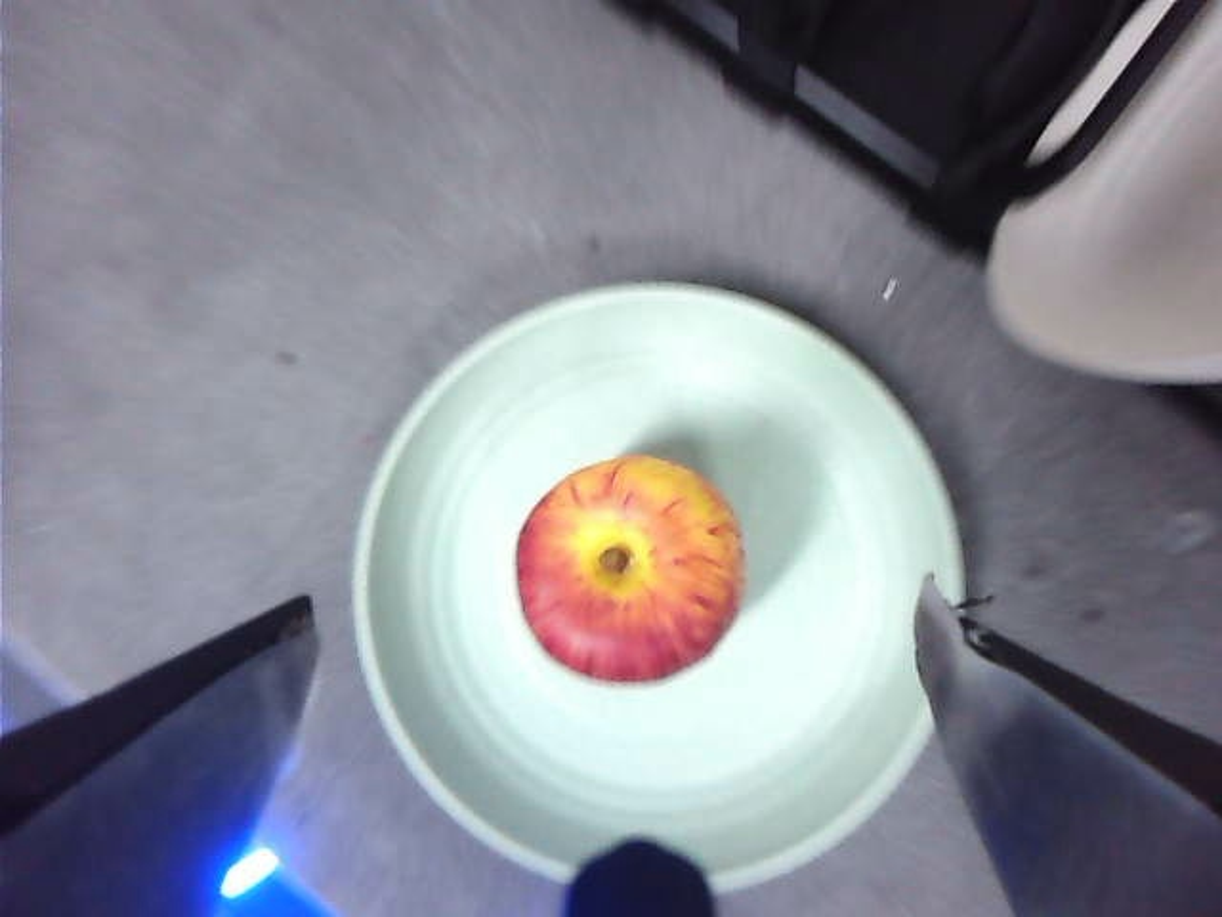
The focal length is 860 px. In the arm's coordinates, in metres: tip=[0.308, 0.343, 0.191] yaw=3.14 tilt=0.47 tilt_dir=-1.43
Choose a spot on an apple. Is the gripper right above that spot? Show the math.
Apple: at (631, 549)
Going straight down, the gripper lands at: (649, 585)
Offset right in the image ≈ -0.006 m
Offset up in the image ≈ 0.010 m
Image right, in the arm's axes = (cos(yaw), sin(yaw)) = (cos(3.14), sin(3.14)) = (-1.000, 0.002)
Image up, in the arm's axes = (-sin(yaw), cos(yaw)) = (-0.002, -1.000)
Move = offset right * image right + offset up * image up = -0.006 * (-1.000, 0.002) + 0.010 * (-0.002, -1.000) = (0.006, -0.010) m
New position = tip + move = (0.308, 0.343) + (0.006, -0.010) = (0.314, 0.333) m
Length of the move = sqrt(0.006^2 + (-0.010)^2) = 0.012 m
Lined up (within 0.02 m)? 0.012 < 0.02, so yes
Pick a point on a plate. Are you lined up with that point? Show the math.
Plate: at (749, 759)
Going straight down, the gripper lands at: (649, 585)
Offset right in the image ≈ 0.032 m
Offset up in the image ≈ -0.062 m
Image right, in the arm's axes = (cos(yaw), sin(yaw)) = (cos(3.14), sin(3.14)) = (-1.000, 0.002)
Image up, in the arm's axes = (-sin(yaw), cos(yaw)) = (-0.002, -1.000)
Move = offset right * image right + offset up * image up = 0.032 * (-1.000, 0.002) + (-0.062) * (-0.002, -1.000) = (-0.032, 0.062) m
New position = tip + move = (0.308, 0.343) + (-0.032, 0.062) = (0.276, 0.405) m
Length of the move = sqrt((-0.032)^2 + 0.062^2) = 0.070 m
Lined up (within 0.02 m)? 0.070 >= 0.02, so no
